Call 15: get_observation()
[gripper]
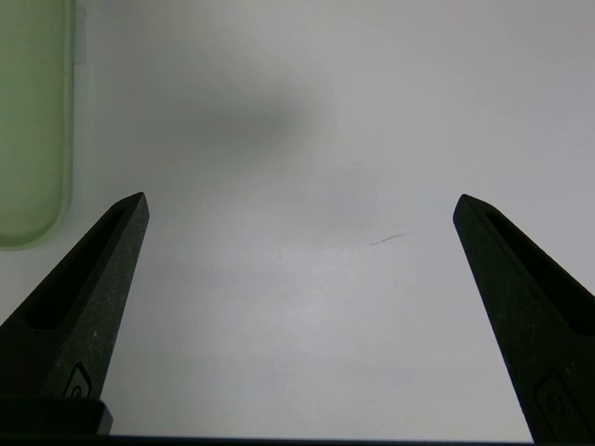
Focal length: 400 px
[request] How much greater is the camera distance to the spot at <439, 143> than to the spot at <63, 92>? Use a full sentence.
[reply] The spot at <439, 143> is more remote from the camera than the spot at <63, 92> by 41 millimetres.
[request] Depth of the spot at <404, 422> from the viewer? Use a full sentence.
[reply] Seen from the camera, the spot at <404, 422> lies at a depth of 292 millimetres.
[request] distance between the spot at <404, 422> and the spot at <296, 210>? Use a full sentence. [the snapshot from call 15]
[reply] The distance from the spot at <404, 422> to the spot at <296, 210> is 172 millimetres.
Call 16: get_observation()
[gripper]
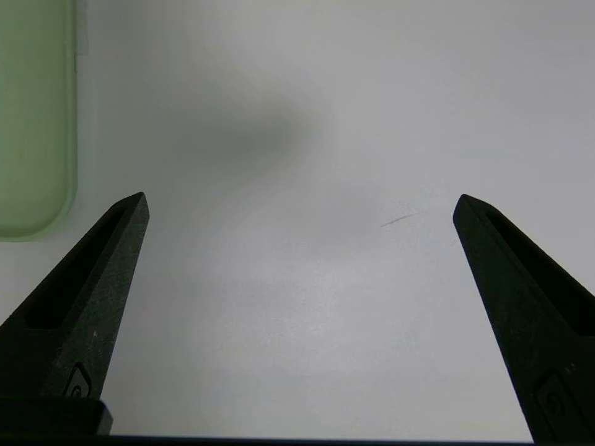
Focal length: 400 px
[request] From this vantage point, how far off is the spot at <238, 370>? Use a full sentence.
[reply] From where the picture was taken, the spot at <238, 370> is about 263 millimetres away.
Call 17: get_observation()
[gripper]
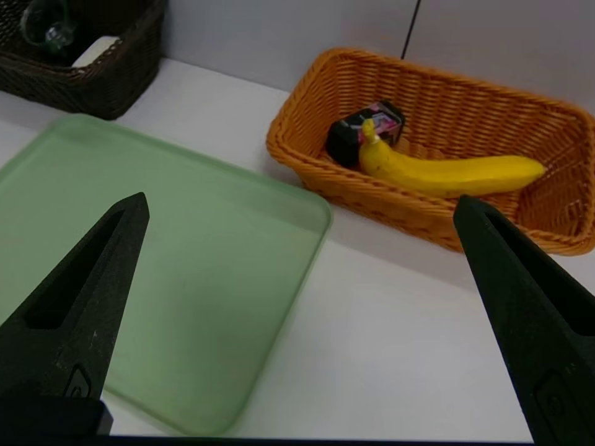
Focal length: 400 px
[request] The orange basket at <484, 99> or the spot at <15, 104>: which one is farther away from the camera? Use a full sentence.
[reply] Between the spot at <15, 104> and the orange basket at <484, 99>, the one that lies farther from the camera is the spot at <15, 104>.
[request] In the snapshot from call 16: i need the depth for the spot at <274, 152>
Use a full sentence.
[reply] Measured from the camera, the spot at <274, 152> is 247 millimetres away.
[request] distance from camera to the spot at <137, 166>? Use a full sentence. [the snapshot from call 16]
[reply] The camera is separated from the spot at <137, 166> by 237 millimetres.
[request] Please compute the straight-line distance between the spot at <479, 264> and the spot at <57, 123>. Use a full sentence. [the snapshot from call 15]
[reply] The distance separating the spot at <479, 264> and the spot at <57, 123> is roughly 230 millimetres.
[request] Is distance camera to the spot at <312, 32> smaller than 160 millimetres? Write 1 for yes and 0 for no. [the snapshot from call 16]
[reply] 0
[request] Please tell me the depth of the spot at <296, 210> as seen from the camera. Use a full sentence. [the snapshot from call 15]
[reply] The distance between the lens and the spot at <296, 210> is 255 millimetres.
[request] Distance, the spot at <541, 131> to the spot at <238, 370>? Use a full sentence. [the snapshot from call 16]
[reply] The estimated distance from the spot at <238, 370> to the spot at <541, 131> is 249 millimetres.
